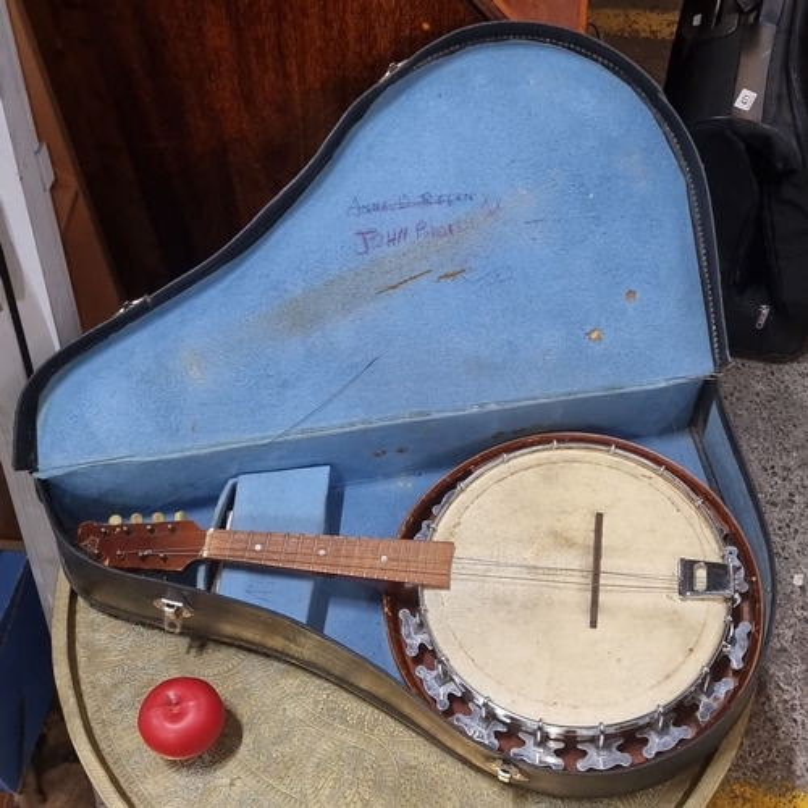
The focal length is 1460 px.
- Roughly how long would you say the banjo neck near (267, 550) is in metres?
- 0.32 meters
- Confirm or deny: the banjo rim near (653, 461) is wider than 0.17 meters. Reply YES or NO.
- YES
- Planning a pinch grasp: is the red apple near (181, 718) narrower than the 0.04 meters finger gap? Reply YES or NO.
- NO
